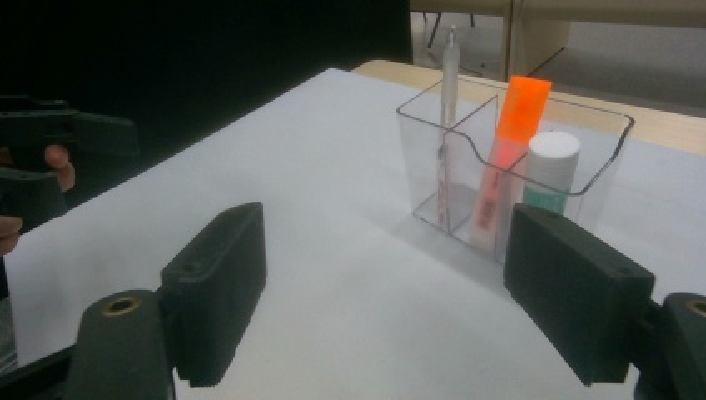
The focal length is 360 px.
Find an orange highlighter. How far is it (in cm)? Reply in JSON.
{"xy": [528, 90], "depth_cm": 22.3}
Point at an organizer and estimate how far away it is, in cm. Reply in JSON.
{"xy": [447, 169], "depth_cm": 24.6}
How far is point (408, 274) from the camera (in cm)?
27.3
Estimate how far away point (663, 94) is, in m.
1.53
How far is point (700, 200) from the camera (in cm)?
27.0
